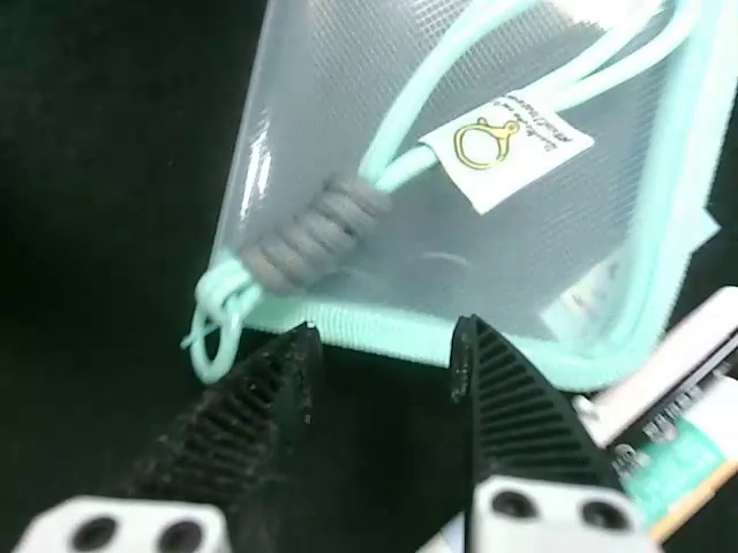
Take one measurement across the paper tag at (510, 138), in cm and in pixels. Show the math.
Actual size ≈ 3.5 cm
Edge pixels: (451, 176), (553, 112)
Apparent size = √((553 - 451)² + (176 - 112)²) = 120 px
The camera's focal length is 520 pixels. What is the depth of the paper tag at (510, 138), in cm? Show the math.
Distance from the camera = focal length × actual size / apparent size = 520 × 3.5 / 120 = 15.2 cm
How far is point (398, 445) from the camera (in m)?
0.168
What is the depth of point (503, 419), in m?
0.094
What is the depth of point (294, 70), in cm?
15.8
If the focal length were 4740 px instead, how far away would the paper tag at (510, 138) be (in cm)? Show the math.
Distance from the camera = focal length × actual size / apparent size = 4740 × 3.5 / 120 = 138.2 cm
